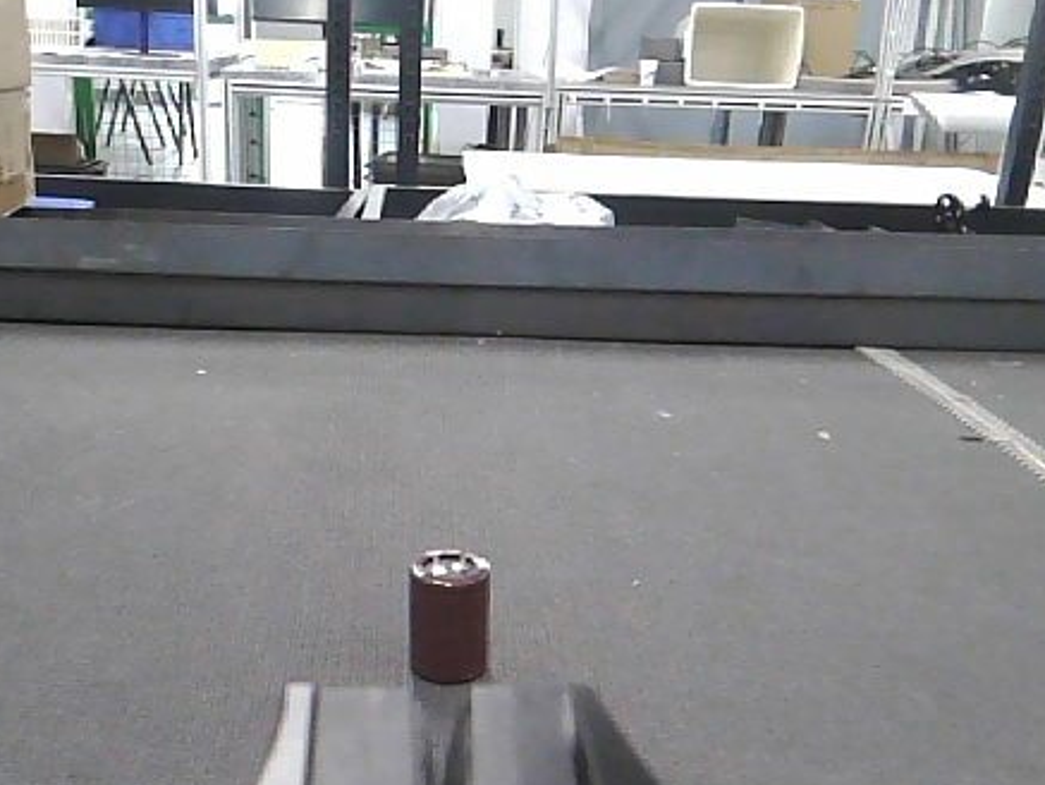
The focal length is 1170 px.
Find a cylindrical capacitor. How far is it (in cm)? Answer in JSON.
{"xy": [445, 616], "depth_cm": 43.3}
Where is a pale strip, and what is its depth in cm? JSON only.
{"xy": [1039, 467], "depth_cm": 67.3}
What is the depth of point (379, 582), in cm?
50.7
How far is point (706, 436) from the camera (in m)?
0.70
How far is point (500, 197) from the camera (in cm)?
159.0
